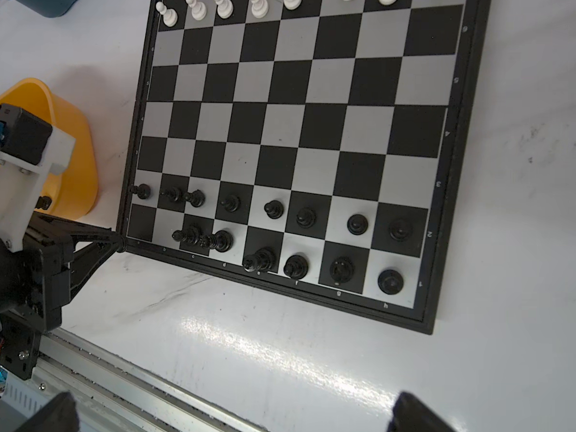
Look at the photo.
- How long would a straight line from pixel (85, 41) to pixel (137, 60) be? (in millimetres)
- Best guess: 100 millimetres.
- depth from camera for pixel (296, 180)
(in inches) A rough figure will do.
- Roughly 12 inches from the viewpoint.
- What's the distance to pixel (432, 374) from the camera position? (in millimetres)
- 275 millimetres from the camera.
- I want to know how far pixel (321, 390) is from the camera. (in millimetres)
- 294 millimetres or so.
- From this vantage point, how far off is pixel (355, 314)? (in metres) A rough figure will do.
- I'd estimate 0.27 metres.
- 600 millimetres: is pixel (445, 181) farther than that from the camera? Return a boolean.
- False
